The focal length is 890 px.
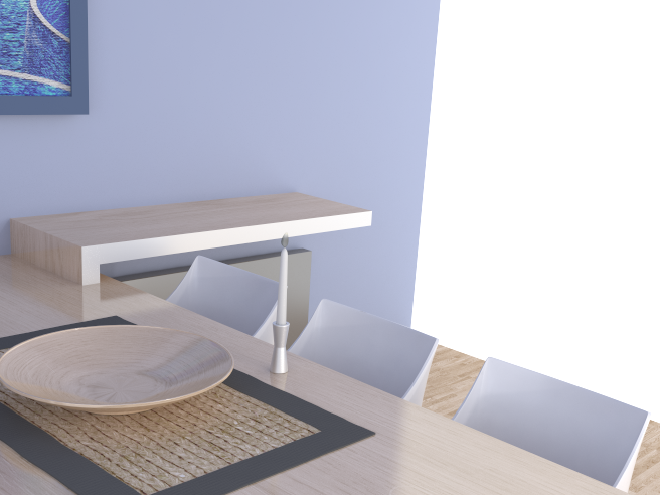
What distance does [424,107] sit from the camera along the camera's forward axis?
4.49 metres

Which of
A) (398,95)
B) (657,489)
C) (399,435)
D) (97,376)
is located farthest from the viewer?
(398,95)

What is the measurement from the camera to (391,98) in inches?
170

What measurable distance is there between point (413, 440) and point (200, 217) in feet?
5.55

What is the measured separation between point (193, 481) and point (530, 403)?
89 centimetres

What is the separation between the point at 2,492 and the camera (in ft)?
5.15

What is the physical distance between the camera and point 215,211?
11.3ft

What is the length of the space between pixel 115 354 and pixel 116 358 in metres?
0.01

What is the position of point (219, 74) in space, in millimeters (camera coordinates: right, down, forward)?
(-428, -674, 3588)

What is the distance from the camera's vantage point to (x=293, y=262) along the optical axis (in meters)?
3.96

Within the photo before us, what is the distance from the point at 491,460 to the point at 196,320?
1068 mm

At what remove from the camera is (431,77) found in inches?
176

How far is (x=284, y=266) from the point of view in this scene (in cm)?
213

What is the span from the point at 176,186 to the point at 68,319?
3.76 feet

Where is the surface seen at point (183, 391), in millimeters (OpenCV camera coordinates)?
(-314, 312, 1938)

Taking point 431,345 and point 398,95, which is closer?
point 431,345

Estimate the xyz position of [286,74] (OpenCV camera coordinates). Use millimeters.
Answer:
(-180, -723, 3823)

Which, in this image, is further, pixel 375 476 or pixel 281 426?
pixel 281 426

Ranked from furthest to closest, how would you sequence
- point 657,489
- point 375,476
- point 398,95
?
point 398,95
point 657,489
point 375,476

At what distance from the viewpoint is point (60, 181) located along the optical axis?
3.21 meters

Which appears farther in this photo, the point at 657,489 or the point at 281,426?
the point at 657,489

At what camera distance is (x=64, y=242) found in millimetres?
2863

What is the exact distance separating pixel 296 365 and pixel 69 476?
0.73 meters
